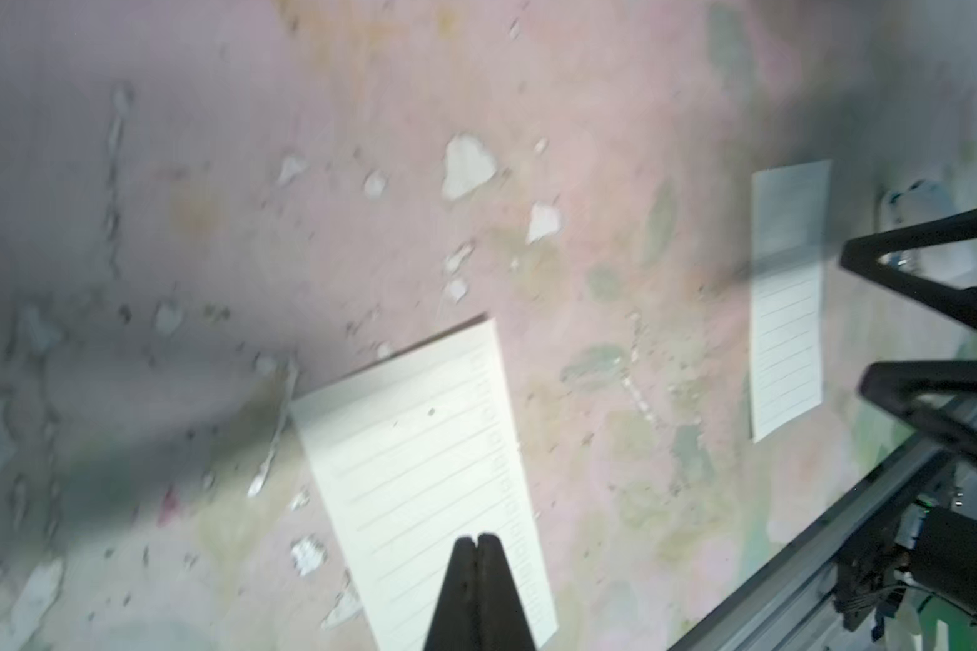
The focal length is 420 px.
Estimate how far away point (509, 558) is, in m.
0.166
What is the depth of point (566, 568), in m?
0.182
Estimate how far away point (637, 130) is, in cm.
16.8
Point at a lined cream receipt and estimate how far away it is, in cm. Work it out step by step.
Pixel: (409, 433)
Edges: (332, 522), (524, 481)
Apparent size = sqrt((524 - 332)^2 + (522 - 481)^2) = 196 px
Physical size: about 7.1 cm
Depth = focal length * physical size / apparent size = 420 * 7.1 / 196 = 15.2 cm
